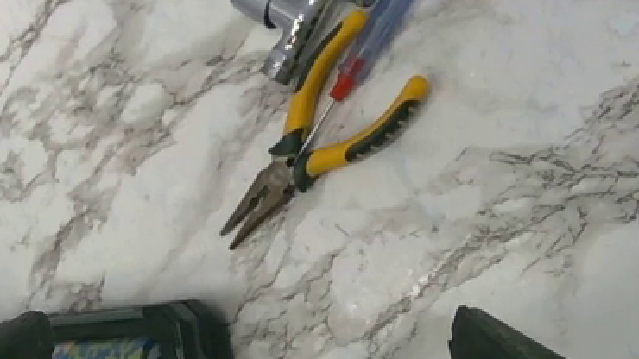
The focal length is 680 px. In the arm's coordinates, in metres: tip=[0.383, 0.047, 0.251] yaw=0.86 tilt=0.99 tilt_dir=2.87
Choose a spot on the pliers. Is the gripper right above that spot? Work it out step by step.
Pliers: at (297, 164)
Where the gripper would land: (523, 268)
Gap right in the image ≈ -0.125 m
Gap up in the image ≈ 0.060 m
Image right, in the arm's axes = (cos(yaw), sin(yaw)) = (cos(0.86), sin(0.86)) = (0.652, 0.758)
Image up, in the arm's axes = (-sin(yaw), cos(yaw)) = (-0.758, 0.652)
Move = gap right · image right + gap up · image up = -0.125 · (0.652, 0.758) + 0.060 · (-0.758, 0.652) = (-0.127, -0.056) m
Target = tip + move = (0.383, 0.047) + (-0.127, -0.056) = (0.256, -0.009) m
Distance to move = √((-0.127)² + (-0.056)²) = 0.139 m
Lined up (within 0.02 m)? 0.139 ≥ 0.02, so no
